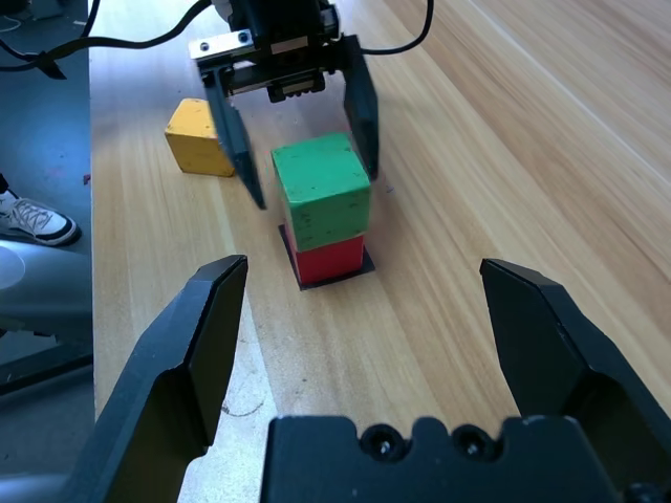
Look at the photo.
Question: How much further away from here is the point at (72, 443) than the point at (384, 345)? [millimeters]
Answer: 667

Question: The point at (297, 226) farther than the point at (229, 272) by? [millimeters]
Answer: 93

Question: Give me the range from the camera to the point at (257, 376). [millimeters]
Answer: 226

Question: Report the point-to-point distance between the point at (72, 443) and the point at (384, 345). [millimeters]
Answer: 969

Question: Is it the case that the point at (85, 210) is closer to the camera than the point at (444, 168)? True or false?
Answer: false

Question: what is distance between the point at (297, 226) and the point at (444, 168)
[millimeters]
Answer: 153

